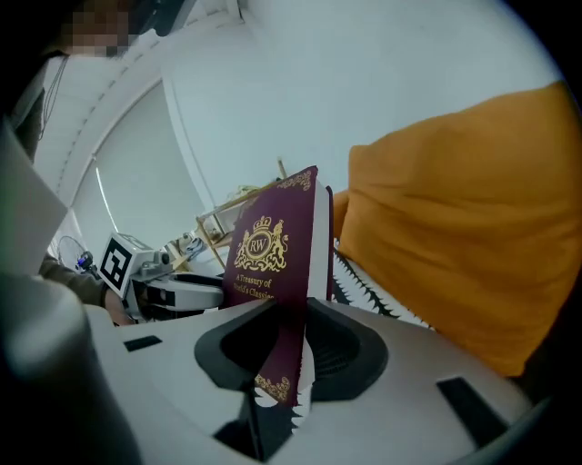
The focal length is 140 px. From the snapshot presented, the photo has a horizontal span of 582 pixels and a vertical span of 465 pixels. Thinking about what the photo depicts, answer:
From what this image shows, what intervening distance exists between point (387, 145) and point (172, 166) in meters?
1.715

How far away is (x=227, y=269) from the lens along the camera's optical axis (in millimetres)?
156

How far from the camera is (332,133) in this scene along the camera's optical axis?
857 millimetres

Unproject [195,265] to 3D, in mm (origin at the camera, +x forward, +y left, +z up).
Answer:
(1241, 1009, -357)

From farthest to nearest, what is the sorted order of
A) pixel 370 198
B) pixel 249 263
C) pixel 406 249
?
pixel 370 198 → pixel 406 249 → pixel 249 263

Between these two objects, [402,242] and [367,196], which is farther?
[367,196]

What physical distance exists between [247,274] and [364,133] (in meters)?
1.227

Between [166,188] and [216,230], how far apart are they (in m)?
0.783

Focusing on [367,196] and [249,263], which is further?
[367,196]

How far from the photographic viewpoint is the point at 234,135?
3.041 feet

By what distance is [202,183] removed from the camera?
1028 mm

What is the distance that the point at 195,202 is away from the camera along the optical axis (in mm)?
1202

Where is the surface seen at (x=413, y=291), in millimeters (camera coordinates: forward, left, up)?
(168, -196, -98)

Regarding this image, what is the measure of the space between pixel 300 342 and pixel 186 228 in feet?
5.455

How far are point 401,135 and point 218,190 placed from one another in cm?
122.5

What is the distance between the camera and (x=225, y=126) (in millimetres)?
890

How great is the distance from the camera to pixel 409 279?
17.8 cm

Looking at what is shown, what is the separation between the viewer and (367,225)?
27.9 centimetres

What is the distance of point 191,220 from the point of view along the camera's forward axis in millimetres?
1261

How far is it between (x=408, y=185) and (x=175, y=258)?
176.5 centimetres

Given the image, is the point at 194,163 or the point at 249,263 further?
the point at 194,163

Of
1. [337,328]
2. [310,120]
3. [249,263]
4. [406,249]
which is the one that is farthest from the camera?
[310,120]

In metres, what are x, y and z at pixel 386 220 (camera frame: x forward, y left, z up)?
(0.230, -0.180, 0.021)
